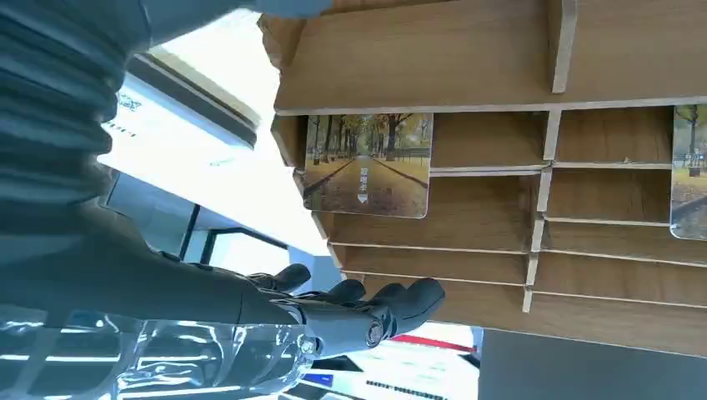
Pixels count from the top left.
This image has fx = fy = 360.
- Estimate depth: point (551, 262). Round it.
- 19 cm
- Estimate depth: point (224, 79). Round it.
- 26 cm
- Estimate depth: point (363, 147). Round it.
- 15 cm
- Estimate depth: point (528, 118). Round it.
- 14 cm
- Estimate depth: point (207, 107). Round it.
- 27 cm
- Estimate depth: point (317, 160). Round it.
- 16 cm
